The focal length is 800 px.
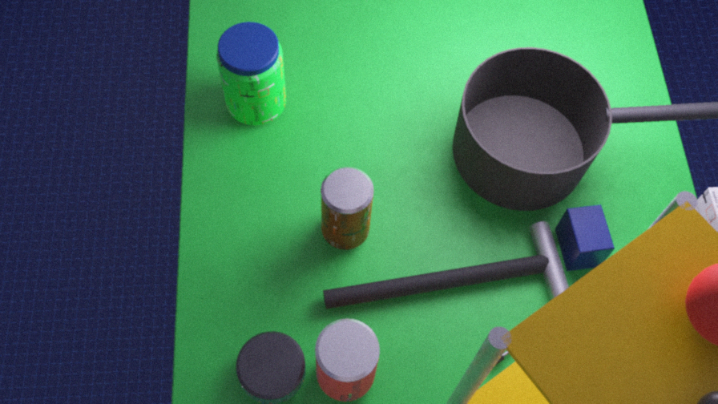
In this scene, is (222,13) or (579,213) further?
(222,13)

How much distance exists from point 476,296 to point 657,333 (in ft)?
1.169

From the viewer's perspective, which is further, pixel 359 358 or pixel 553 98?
pixel 553 98

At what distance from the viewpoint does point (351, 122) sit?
117.5 cm

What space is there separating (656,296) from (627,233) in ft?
1.262

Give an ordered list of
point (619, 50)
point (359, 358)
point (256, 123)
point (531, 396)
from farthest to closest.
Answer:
point (619, 50), point (256, 123), point (531, 396), point (359, 358)

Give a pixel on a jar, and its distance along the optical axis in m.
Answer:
(252, 73), 1.052 m

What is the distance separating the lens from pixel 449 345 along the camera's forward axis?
1.030m

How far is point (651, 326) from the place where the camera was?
72.7 centimetres

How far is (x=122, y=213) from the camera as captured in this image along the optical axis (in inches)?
82.46

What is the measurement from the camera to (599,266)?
2.466 ft

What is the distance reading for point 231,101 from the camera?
1123 millimetres

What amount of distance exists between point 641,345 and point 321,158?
561 millimetres

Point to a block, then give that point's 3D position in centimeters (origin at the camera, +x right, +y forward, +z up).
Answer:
(584,237), at (29.2, 103.1, -4.6)

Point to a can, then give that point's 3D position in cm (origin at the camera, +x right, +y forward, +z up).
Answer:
(346, 359), at (-1.4, 90.6, -17.9)

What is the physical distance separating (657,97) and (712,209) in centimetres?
35.5

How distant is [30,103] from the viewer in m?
2.235

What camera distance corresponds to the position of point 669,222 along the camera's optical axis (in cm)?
77.5

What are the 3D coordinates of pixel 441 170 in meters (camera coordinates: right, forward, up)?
(0.119, 1.145, 0.045)

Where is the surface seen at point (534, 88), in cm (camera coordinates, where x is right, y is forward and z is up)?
(25.9, 117.9, 16.8)
